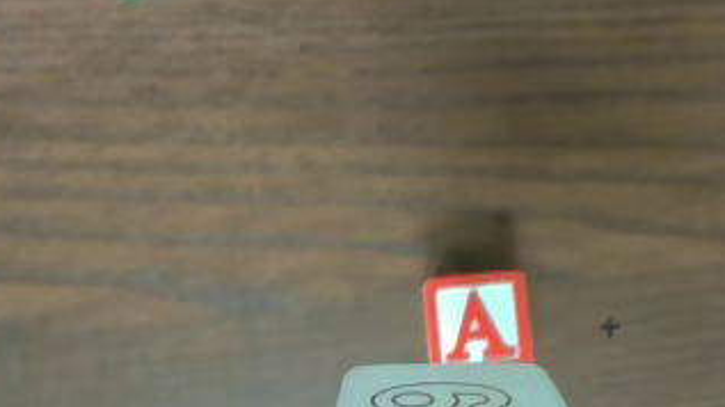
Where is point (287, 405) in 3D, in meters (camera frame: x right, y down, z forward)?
(-0.024, 0.065, 0.240)

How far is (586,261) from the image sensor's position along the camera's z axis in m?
0.239

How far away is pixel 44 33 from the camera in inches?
10.71

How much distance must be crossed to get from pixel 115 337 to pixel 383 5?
142 millimetres

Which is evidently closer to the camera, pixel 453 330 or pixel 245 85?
pixel 453 330

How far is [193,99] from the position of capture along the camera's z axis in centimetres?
26.2

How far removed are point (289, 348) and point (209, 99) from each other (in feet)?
0.289

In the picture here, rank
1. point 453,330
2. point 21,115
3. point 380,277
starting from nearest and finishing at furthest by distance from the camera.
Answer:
point 453,330 → point 380,277 → point 21,115

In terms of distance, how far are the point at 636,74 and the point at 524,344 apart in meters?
0.106

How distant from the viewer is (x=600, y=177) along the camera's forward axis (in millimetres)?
244

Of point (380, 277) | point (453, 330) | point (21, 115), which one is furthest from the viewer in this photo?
point (21, 115)

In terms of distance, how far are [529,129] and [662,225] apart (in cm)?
5.5

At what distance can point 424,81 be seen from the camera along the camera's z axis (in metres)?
0.256

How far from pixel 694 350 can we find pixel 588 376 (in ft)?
0.118

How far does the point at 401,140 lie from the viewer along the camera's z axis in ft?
0.829

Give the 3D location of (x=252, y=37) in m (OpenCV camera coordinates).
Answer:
(-0.036, -0.056, 0.265)

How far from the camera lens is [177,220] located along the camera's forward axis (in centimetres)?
25.5

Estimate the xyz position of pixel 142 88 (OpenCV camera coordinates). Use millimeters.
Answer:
(-73, -38, 265)

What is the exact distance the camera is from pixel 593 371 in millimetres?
232

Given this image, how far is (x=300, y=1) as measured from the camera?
26.6 centimetres

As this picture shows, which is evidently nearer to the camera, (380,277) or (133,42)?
(380,277)

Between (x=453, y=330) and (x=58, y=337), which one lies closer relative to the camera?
(x=453, y=330)

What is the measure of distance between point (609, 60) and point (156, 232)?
16.3 cm
